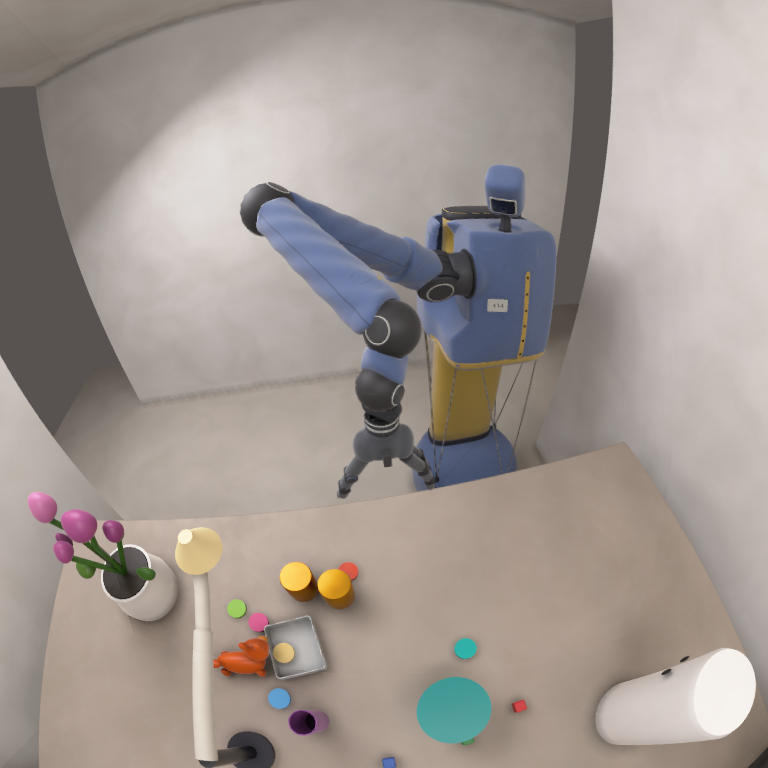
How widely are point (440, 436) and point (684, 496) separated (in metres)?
1.163

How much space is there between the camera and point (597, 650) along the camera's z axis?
62.9cm

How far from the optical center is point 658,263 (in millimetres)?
949

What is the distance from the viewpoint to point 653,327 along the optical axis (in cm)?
103.5

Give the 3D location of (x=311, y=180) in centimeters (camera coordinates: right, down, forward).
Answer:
(-39.3, -110.4, 177.3)

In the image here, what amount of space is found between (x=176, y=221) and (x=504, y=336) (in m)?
1.854

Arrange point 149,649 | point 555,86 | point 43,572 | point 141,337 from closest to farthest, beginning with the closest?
point 149,649 < point 43,572 < point 555,86 < point 141,337

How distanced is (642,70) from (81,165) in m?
2.685

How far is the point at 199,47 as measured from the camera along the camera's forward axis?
1151 millimetres

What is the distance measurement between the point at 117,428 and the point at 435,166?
9.243 feet

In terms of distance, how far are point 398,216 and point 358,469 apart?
1734 millimetres

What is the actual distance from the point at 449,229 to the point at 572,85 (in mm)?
1625

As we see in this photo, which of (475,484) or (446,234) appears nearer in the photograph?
(475,484)

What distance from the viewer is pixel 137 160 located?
4.777ft

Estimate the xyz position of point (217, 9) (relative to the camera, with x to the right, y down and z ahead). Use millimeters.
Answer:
(-834, -1876, 1025)

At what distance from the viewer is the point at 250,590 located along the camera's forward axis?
0.816 metres

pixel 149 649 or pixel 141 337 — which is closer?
pixel 149 649

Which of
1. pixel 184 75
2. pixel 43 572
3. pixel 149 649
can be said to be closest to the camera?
pixel 149 649

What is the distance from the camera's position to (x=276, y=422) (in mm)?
2301

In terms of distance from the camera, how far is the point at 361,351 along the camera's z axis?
2.555 metres

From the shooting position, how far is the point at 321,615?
0.772 metres

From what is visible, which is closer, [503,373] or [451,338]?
[451,338]

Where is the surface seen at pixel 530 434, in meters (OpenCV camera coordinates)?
(0.896, 0.309, 2.129)
